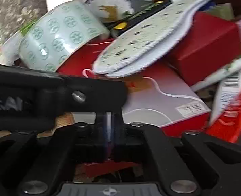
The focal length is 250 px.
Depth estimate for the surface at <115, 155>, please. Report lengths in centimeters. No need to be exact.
10 centimeters
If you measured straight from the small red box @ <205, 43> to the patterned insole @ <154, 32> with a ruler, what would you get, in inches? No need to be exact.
2 inches
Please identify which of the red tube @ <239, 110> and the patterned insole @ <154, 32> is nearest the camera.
The red tube
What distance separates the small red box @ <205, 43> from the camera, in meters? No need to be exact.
0.21 meters
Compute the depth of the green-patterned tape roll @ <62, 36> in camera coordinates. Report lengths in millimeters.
224 millimeters
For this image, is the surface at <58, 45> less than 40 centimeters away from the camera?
Yep
